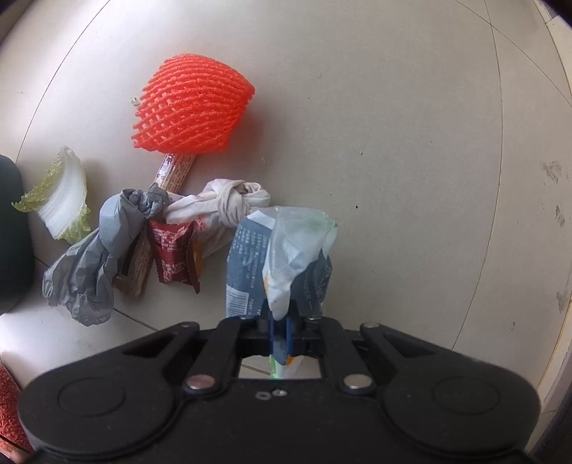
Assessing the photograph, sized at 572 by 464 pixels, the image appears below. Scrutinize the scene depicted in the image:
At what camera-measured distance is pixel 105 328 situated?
0.718 ft

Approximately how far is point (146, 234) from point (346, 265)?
0.558 feet

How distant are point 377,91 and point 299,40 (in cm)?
10.0

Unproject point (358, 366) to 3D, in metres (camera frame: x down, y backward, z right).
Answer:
(0.033, -0.064, 0.020)

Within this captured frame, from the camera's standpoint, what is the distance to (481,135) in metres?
0.223

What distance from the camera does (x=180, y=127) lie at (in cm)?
16.5

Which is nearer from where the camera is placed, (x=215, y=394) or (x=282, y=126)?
(x=215, y=394)

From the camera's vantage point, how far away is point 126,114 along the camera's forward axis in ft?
0.672

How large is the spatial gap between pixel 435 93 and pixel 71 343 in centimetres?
50.5

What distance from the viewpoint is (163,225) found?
18.7 cm

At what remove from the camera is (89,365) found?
5.2 centimetres

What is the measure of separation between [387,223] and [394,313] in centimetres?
8.1

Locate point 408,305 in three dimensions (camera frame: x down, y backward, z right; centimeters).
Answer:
(5.6, -21.8, 11.3)

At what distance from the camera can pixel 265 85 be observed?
0.695ft

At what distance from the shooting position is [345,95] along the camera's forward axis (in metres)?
0.215

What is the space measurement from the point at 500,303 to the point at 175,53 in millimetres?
457

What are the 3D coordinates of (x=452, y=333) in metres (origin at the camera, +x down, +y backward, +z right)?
(0.091, -0.220, 0.173)

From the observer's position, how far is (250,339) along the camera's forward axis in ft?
0.307

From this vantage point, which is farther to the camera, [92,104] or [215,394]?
[92,104]

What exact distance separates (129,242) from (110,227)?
0.022 meters

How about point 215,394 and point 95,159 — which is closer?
point 215,394
